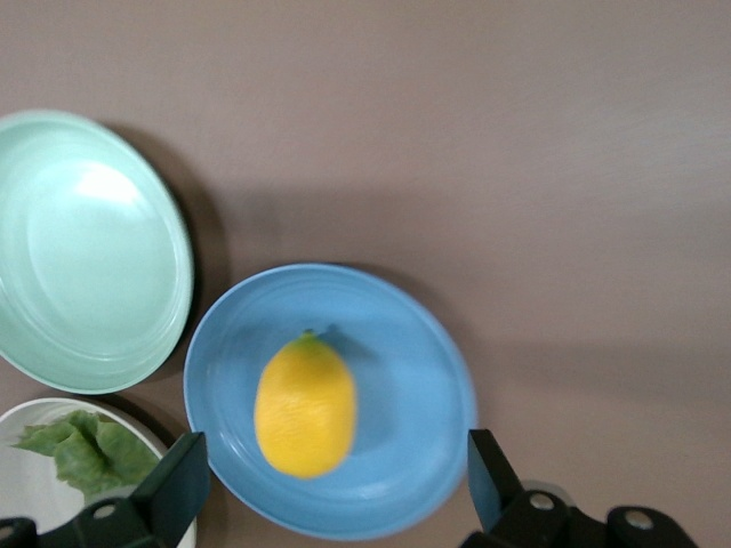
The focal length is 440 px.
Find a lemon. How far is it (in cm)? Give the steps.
Pixel: (304, 405)
Edge pixels: (306, 332), (306, 478)
Size in pixels = 478 - 332 = 146 px
True size: about 8.9 cm
Depth = focal length * true size / size in pixels = 440 * 8.9 / 146 = 26.8 cm
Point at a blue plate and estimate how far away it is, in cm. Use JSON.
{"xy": [400, 341], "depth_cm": 28.6}
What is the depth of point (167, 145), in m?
0.301
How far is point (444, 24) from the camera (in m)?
0.253
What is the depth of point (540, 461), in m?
0.296
